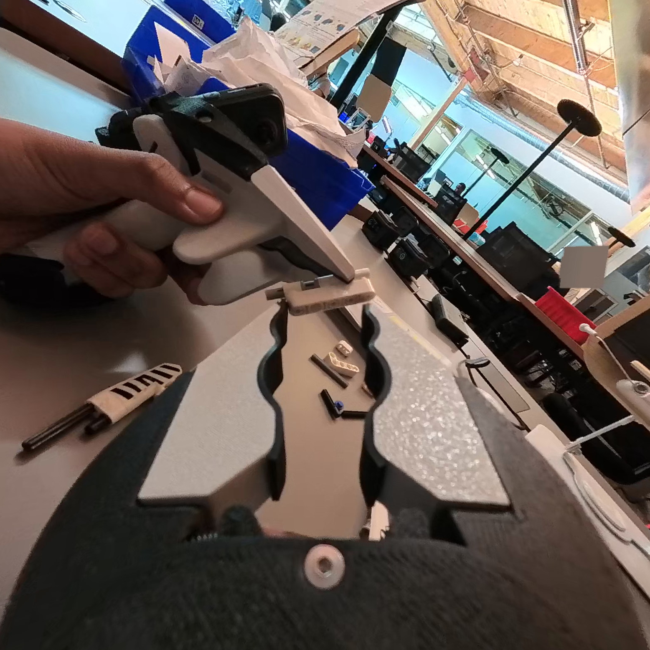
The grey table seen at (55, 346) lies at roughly 159 millimetres from the camera.
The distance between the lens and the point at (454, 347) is 555 millimetres.
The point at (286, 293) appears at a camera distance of 148 millimetres.
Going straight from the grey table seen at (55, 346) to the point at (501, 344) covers 2175 millimetres.
